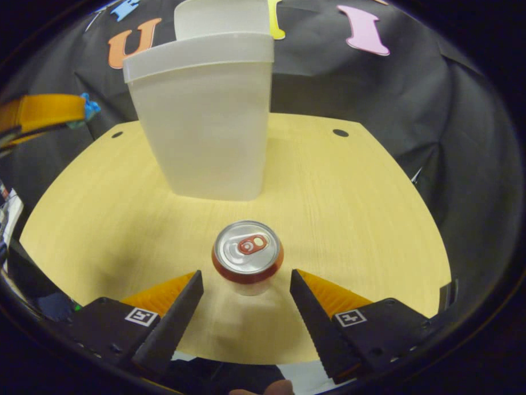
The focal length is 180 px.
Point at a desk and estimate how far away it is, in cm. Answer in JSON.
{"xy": [350, 212], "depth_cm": 28.9}
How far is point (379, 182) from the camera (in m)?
0.34
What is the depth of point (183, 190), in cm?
31.5
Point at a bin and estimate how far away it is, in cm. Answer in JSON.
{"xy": [201, 114], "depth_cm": 19.4}
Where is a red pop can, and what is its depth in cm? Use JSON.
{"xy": [247, 256], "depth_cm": 13.5}
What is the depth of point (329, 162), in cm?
39.5
